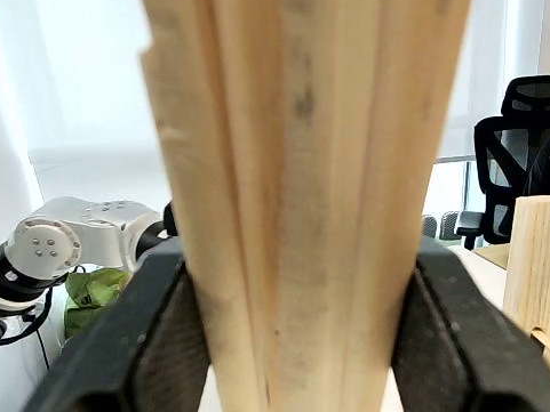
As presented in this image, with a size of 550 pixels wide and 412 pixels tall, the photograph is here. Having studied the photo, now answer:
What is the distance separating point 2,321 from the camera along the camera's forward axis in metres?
0.360

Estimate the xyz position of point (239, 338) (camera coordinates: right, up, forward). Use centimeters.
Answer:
(-0.8, -2.9, 7.6)

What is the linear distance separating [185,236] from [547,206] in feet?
0.839

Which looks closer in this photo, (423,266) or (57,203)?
(423,266)

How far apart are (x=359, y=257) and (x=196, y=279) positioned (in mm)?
33

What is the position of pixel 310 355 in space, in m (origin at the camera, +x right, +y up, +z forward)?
(0.008, -0.033, 0.076)

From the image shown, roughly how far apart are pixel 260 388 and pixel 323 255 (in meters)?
0.041

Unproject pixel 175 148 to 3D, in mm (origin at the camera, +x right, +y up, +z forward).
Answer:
(-17, 10, 61)

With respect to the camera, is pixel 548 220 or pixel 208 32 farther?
pixel 548 220

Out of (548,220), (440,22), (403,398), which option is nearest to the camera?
(440,22)

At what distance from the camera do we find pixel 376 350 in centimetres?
7.5

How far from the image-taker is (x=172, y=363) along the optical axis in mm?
64

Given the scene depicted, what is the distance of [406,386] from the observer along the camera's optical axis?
7.0cm

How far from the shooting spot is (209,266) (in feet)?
0.227

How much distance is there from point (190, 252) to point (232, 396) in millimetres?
42

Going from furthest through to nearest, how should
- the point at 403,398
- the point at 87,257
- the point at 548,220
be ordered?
the point at 87,257 → the point at 548,220 → the point at 403,398

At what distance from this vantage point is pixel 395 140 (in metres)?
0.056

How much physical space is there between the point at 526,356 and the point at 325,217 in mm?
38

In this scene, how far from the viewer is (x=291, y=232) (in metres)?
0.063

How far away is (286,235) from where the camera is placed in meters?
0.064

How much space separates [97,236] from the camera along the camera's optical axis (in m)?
0.315

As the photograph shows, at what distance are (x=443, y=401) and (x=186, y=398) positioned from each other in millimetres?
48

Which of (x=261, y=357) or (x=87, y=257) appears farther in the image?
(x=87, y=257)
